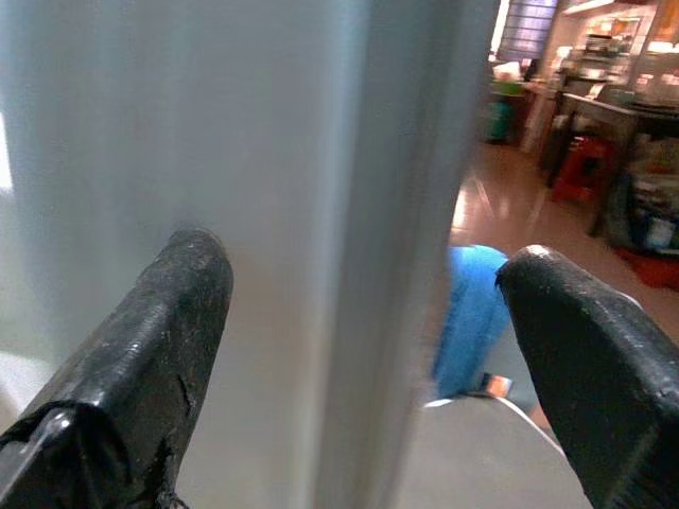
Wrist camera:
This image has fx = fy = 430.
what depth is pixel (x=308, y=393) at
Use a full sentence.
The camera is separated from pixel (x=308, y=393) by 5.0 inches.
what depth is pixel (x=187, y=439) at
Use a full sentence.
The camera is separated from pixel (x=187, y=439) by 2.8 inches.
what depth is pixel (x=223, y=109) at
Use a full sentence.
The camera is separated from pixel (x=223, y=109) by 3.7 inches.
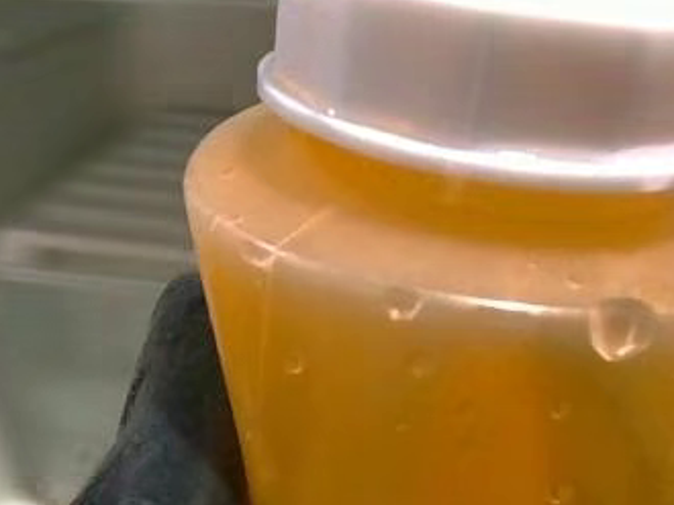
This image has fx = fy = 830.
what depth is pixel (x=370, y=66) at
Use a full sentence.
The camera is separated from pixel (x=370, y=66) by 2.3 inches.
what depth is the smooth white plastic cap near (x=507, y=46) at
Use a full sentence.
The camera is separated from the smooth white plastic cap near (x=507, y=46) by 2.1 inches.
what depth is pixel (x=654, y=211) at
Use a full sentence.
The camera is separated from pixel (x=654, y=211) by 2.4 inches.
